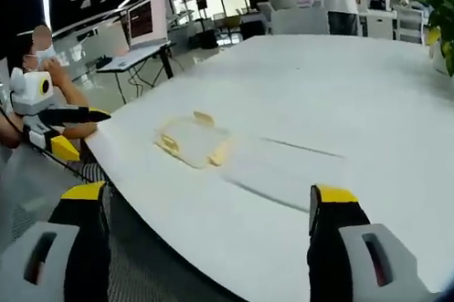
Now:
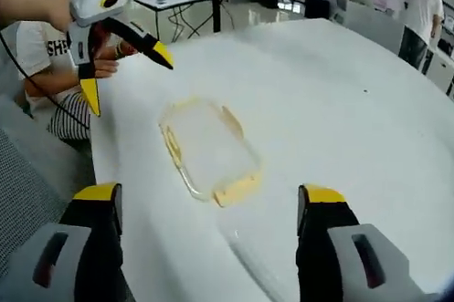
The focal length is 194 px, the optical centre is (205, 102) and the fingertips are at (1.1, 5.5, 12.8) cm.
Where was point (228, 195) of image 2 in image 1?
[219, 156]
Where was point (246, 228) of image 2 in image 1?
[240, 170]
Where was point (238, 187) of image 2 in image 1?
[222, 149]
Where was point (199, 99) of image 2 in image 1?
[175, 120]
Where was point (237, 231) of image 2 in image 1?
[235, 173]
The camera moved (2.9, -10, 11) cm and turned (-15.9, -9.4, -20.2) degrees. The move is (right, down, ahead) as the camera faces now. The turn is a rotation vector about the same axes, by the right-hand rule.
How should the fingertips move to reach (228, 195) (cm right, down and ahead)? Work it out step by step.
Same point in image 1: (219, 156)
Lens distortion: too large to triangulate
Depth ≈ 22.1 cm
Right of the camera ≈ 2.9 cm
Down from the camera ≈ 11.6 cm
Offset = (right, down, depth) − fingertips = (2.9, 11.6, 22.1) − (1.1, 5.5, 12.8) = (1.8, 6.1, 9.3) cm
Between the fingers? no
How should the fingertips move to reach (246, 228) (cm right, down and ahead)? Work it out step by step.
Same point in image 1: (240, 170)
Lens distortion: too large to triangulate
Depth ≈ 18.7 cm
Right of the camera ≈ 4.7 cm
Down from the camera ≈ 14.6 cm
Offset = (right, down, depth) − fingertips = (4.7, 14.6, 18.7) − (1.1, 5.5, 12.8) = (3.6, 9.1, 5.9) cm
Between the fingers? no
